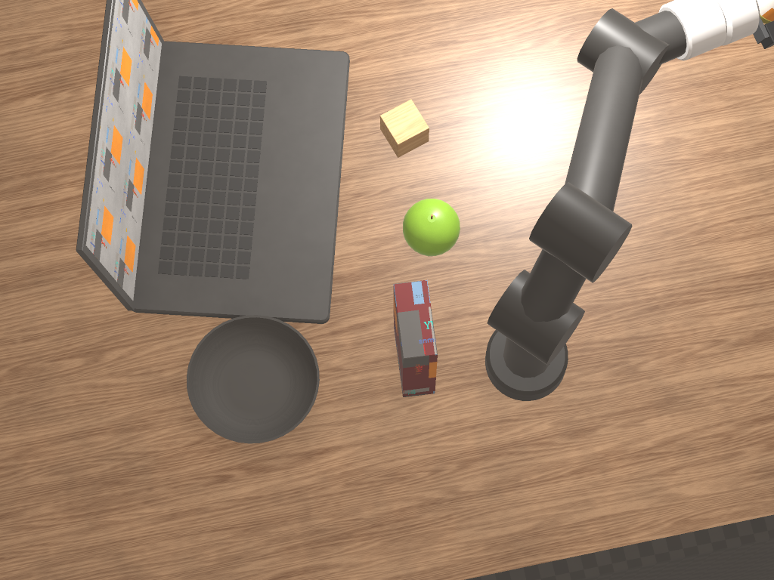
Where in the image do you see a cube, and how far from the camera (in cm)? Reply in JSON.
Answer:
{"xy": [404, 128], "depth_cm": 235.9}

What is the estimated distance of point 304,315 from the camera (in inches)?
91.37

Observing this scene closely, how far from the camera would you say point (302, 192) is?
7.772ft

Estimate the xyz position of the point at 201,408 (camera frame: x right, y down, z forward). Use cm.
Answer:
(-22.0, 14.1, 227.4)

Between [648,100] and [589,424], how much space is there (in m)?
0.43

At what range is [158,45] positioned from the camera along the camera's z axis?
240.7 cm

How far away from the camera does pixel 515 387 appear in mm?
2268

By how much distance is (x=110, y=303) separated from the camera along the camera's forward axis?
2339 mm

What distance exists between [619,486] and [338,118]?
0.58 metres

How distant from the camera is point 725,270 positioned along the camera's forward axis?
234.7cm

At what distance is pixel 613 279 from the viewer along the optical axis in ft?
7.69

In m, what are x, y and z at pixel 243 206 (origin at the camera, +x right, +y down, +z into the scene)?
(-0.178, -0.103, 2.364)

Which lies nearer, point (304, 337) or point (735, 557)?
point (735, 557)

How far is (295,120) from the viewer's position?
7.870 ft

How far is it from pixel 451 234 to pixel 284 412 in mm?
293

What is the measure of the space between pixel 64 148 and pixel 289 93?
0.953 ft

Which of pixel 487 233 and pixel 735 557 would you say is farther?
pixel 487 233

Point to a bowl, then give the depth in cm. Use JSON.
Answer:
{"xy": [252, 379], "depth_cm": 230.5}
